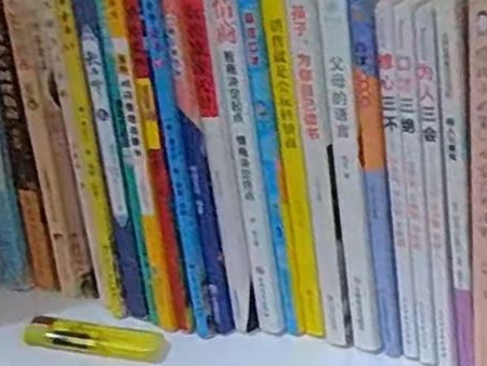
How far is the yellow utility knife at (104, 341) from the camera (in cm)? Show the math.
Edges: (24, 329), (168, 349)
True span parallel to the image plane: about 8.3 cm
Span in the image = sqrt((168 - 24)^2 + (349 - 329)^2) = 145 px
Focal length: about 750 px
Distance from the camera = focal length * true span / span in the image = 750 * 8.3 / 145 = 42.9 cm
